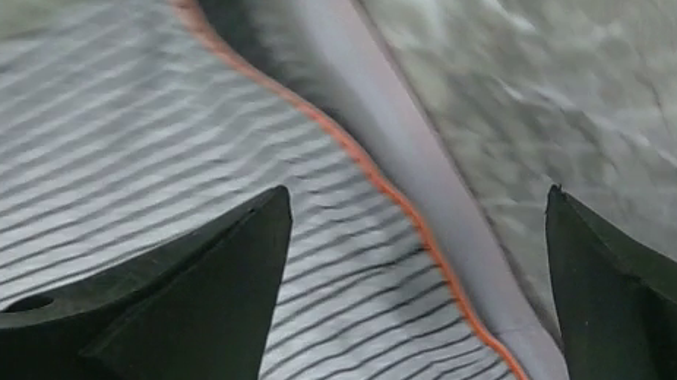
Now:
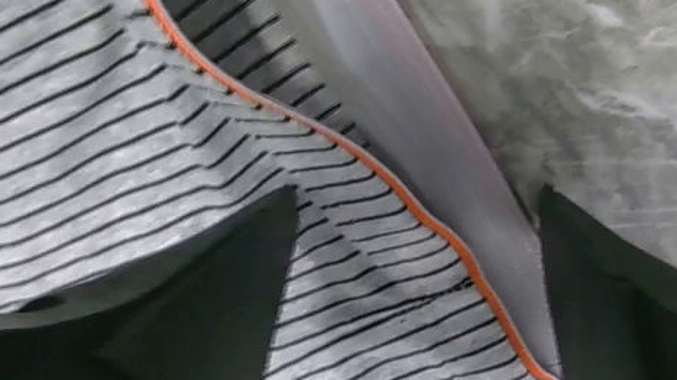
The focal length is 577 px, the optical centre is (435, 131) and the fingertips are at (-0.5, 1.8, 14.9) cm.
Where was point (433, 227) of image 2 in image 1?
[395, 199]
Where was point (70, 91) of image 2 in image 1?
[120, 76]
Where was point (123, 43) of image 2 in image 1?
[165, 37]
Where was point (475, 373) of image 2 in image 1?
[430, 334]
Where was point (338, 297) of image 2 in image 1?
[317, 262]
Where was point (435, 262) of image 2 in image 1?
[395, 230]
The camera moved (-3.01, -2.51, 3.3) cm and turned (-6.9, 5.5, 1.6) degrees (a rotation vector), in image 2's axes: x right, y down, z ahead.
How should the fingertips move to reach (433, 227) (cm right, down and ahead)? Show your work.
Same point in image 1: (395, 199)
Lens distortion: small
Without the rotation = (395, 199) rotated by (6.9, -5.5, -1.6) degrees = (340, 131)
Disparity in y = 131 − 227 = -96 px
Pixels from centre = 131 − 131 = 0 px
Depth = (focal length × move down − pixels from centre × move ahead) ÷ disparity = (577 × (-2.51) − 0 × 3.3) ÷ (-96) = (-1448.27 − 0) ÷ (-96) = -1448.27 ÷ (-96) = 15.1 cm
Right of the camera = (x − centre x) × depth ÷ focal length = (433 − 435) × 15.1 ÷ 577 = -0.1 cm
Down from the camera = (y − centre y) × depth ÷ focal length = (227 − 131) × 15.1 ÷ 577 = 2.5 cm
From the fingertips = (right, down, depth) − fingertips = (-0.1, 2.5, 15.1) − (-0.5, 1.8, 14.9) = (0.4, 0.7, 0.2) cm
Between the fingers? yes
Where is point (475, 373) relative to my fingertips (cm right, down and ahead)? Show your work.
Same point in image 1: (430, 334)
Lens distortion: small
Without the rotation = (430, 334) rotated by (6.9, -5.5, -1.6) degrees = (380, 260)
Disparity in y = 260 − 373 = -113 px
Pixels from centre = 260 − 131 = 129 px
Depth = (focal length × move down − pixels from centre × move ahead) ÷ disparity = (577 × (-2.51) − 129 × 3.3) ÷ (-113) = (-1448.27 − 425.7) ÷ (-113) = -1873.97 ÷ (-113) = 16.6 cm
Right of the camera = (x − centre x) × depth ÷ focal length = (475 − 435) × 16.6 ÷ 577 = 1.2 cm
Down from the camera = (y − centre y) × depth ÷ focal length = (373 − 131) × 16.6 ÷ 577 = 7.0 cm
From the fingertips = (right, down, depth) − fingertips = (1.2, 7.0, 16.6) − (-0.5, 1.8, 14.9) = (1.7, 5.2, 1.7) cm
Between the fingers? no
